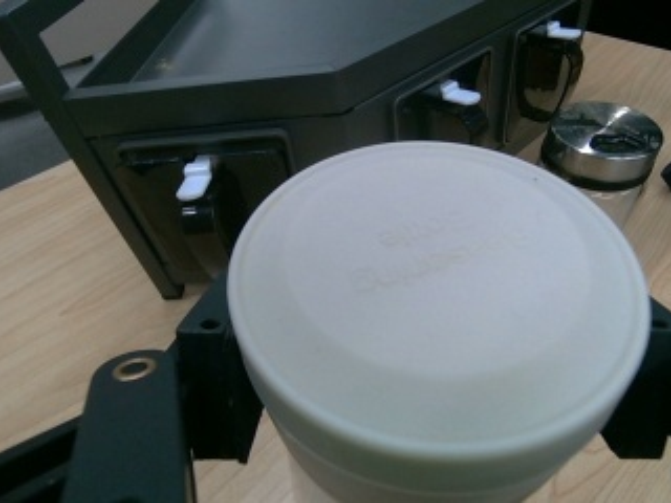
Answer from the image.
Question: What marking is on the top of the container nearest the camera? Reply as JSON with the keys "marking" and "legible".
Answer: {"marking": "faint raised lettering", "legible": false}

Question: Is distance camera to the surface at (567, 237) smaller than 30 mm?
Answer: No

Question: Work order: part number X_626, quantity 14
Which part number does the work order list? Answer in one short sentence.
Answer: The work order lists part number X_626.

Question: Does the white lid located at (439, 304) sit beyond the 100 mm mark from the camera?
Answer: No

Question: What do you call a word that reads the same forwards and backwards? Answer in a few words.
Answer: A palindrome

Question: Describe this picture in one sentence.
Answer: A white-lidded container sits between two black gripper jaws, with a dark rack holding black-handled drawers or bins and a metal-topped jar behind it on a wood-grain surface.

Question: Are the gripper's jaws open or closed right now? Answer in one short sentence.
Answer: The jaws are open, with one on each side of a white container.

